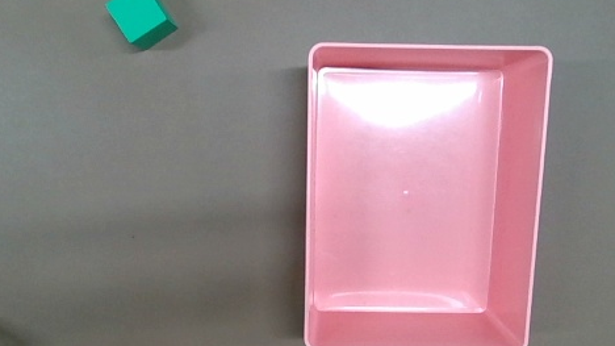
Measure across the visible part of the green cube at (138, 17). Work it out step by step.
True size ≈ 5.2 cm
Edge pixels: (120, 30), (161, 3)
Size in the image = √((161 - 120)² + (30 - 3)²) = 49 px
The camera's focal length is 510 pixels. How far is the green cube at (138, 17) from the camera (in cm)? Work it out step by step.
Depth = focal length · true size / size in the image = 510 · 5.2 / 49 = 54.1 cm
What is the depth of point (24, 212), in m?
0.63
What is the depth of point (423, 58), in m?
0.55
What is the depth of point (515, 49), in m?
0.50
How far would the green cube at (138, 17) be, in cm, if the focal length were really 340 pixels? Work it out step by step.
Depth = focal length · true size / size in the image = 340 · 5.2 / 49 = 36.1 cm
